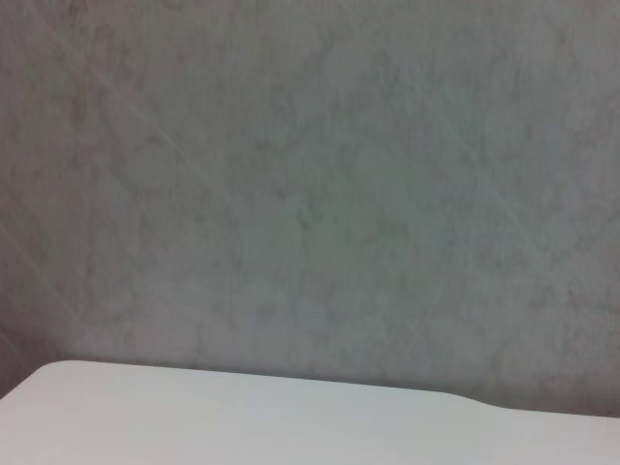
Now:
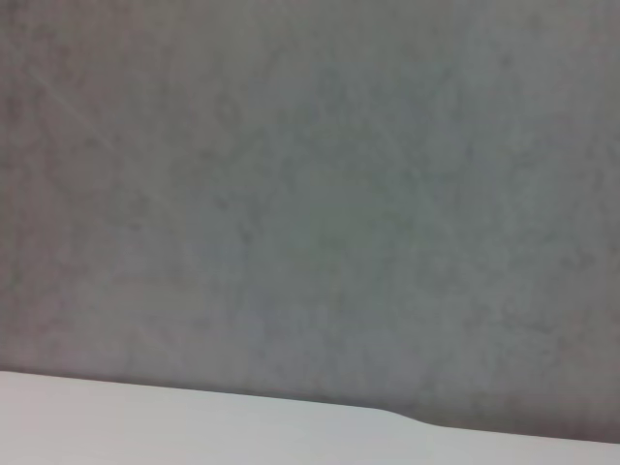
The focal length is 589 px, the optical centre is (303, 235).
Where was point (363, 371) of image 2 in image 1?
[426, 354]
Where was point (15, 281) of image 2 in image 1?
[88, 274]
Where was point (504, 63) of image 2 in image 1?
[564, 38]
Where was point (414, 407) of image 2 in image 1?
[478, 389]
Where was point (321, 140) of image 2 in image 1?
[377, 127]
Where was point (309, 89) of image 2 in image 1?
[364, 76]
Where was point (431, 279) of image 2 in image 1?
[493, 261]
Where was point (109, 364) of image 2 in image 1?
[180, 351]
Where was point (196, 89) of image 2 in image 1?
[252, 82]
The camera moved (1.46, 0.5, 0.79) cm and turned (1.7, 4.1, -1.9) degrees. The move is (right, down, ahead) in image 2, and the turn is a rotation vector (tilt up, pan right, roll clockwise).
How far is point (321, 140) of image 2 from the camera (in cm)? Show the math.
Same point in image 1: (377, 127)
Lens distortion: small
With the camera's turn undone = (377, 127) rotated by (-1.7, -4.1, 1.9) degrees = (337, 147)
Shift in x = 337 - 321 = 16 px
Pixels from centre = 337 - 303 = 34 px
Depth = (focal length * move right - pixels from centre * move ahead) / shift = (589 * 1.46 - 34 * 0.79) / 16 = (859.94 - 26.86) / 16 = 833.08 / 16 = 52.1 cm
